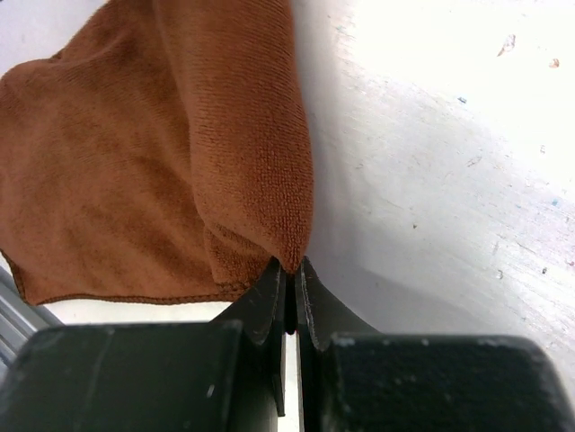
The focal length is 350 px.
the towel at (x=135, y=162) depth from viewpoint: 17.1 centimeters
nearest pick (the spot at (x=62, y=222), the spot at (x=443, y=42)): The spot at (x=443, y=42)
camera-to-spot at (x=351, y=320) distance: 8.2 centimeters
